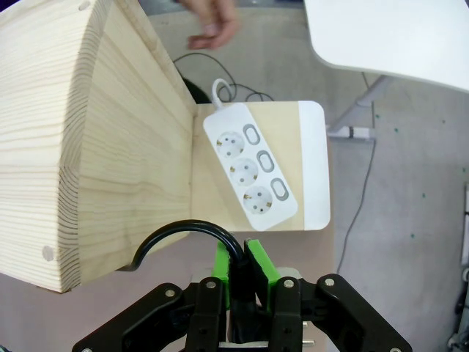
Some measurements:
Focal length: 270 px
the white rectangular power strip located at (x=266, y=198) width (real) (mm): 66
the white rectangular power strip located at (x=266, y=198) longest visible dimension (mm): 173
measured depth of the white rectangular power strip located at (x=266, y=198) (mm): 343
